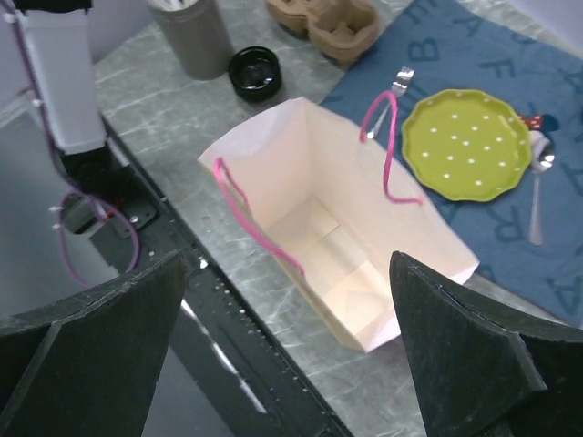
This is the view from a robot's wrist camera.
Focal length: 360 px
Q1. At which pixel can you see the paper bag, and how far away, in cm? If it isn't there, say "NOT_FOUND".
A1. (274,173), 41 cm

